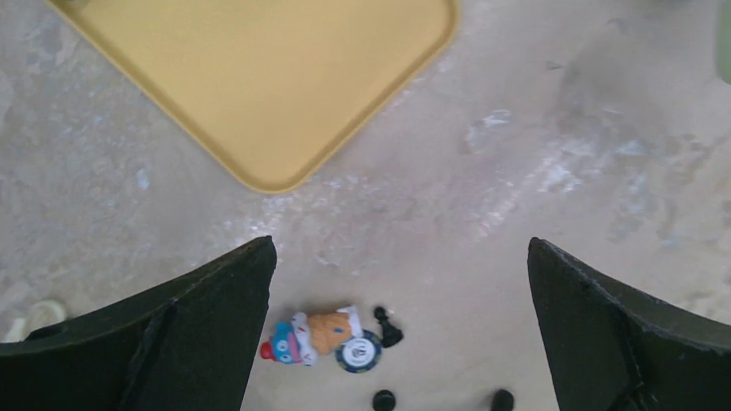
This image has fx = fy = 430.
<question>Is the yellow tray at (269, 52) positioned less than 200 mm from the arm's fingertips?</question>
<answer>No</answer>
